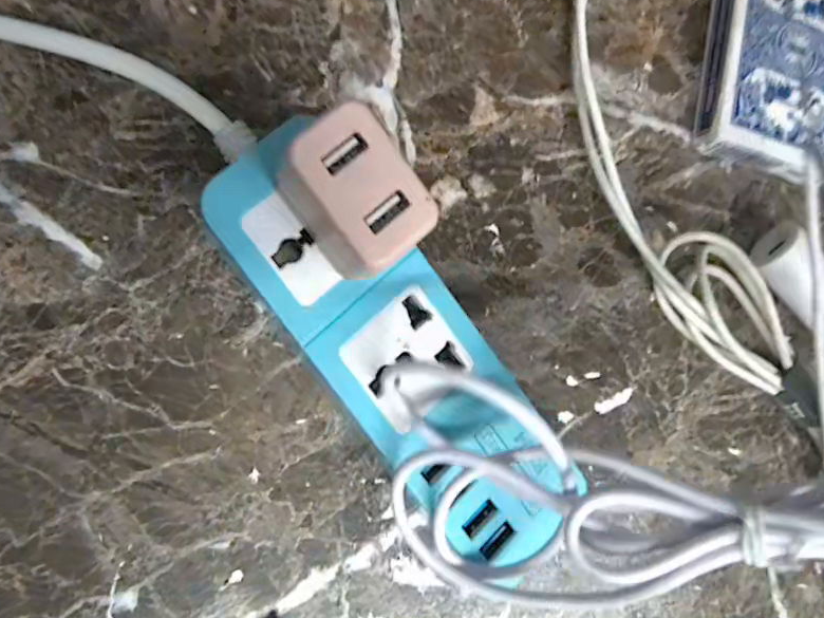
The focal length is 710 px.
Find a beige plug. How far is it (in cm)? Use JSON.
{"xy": [359, 199], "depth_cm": 18.5}
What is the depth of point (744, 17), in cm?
29.9
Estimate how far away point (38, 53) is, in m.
0.236
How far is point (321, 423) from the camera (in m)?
0.252
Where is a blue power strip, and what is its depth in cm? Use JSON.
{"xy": [331, 309], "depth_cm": 22.5}
